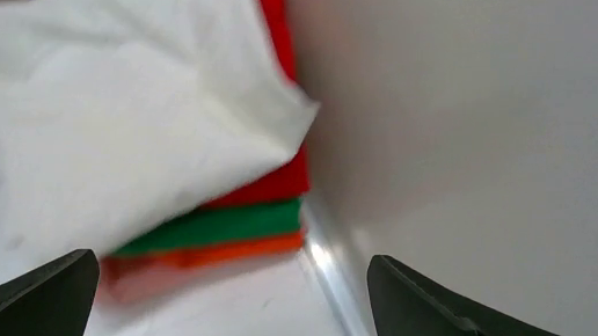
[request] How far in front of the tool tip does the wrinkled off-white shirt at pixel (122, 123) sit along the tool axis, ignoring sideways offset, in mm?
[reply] Roughly 191 millimetres.
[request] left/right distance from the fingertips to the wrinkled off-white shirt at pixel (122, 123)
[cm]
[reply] Left 9.2 centimetres.
